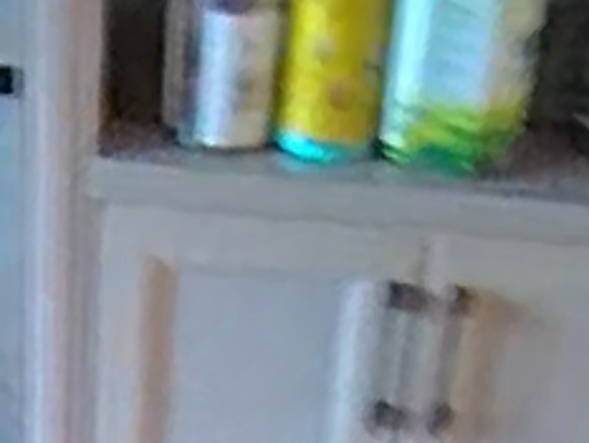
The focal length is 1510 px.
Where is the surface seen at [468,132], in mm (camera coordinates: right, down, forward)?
(135, -69, 1170)

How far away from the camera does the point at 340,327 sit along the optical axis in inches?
48.97

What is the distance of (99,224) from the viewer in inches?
47.89

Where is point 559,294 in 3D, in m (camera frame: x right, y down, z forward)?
(0.217, 0.060, 1.231)

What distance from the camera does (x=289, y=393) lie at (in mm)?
1311

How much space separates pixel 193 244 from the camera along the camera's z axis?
3.987ft

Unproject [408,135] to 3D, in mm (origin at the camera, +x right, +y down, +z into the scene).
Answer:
(89, -67, 1176)

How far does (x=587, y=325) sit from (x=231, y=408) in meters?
0.327

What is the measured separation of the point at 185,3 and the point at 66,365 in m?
0.323

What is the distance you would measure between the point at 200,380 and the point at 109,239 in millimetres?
178

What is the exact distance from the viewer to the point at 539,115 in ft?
4.023

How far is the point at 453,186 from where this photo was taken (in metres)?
1.179

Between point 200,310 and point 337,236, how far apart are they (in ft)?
0.452

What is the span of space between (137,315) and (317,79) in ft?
0.812

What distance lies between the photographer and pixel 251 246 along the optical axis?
1.215 meters

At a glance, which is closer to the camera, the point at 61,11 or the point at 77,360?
the point at 61,11

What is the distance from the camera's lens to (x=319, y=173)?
47.00 inches

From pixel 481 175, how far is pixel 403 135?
0.069m

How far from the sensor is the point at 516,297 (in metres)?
1.239
